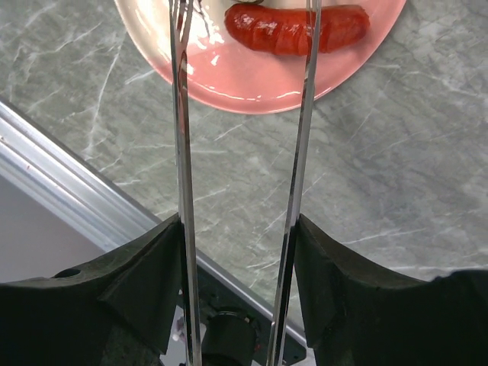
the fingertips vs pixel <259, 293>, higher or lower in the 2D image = Higher.
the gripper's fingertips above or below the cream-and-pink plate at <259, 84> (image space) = Below.
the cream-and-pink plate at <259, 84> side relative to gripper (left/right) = Right.
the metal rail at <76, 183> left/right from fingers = 0.19 m left.
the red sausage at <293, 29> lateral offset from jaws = 0.03 m right.
